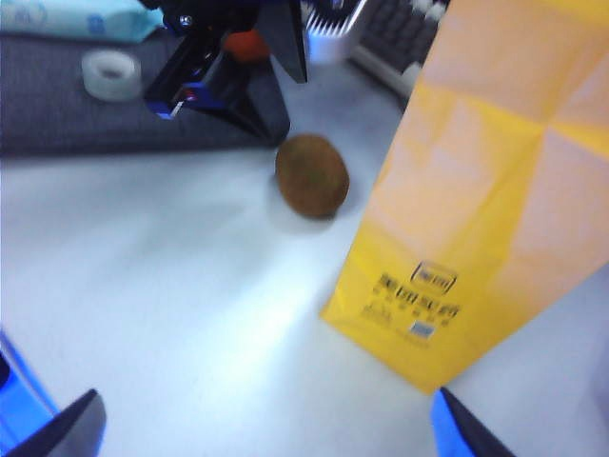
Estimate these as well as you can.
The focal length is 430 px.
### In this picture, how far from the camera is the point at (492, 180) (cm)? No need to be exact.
17 cm

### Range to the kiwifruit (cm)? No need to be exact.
34 cm

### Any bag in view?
yes

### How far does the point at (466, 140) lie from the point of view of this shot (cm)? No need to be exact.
17 cm

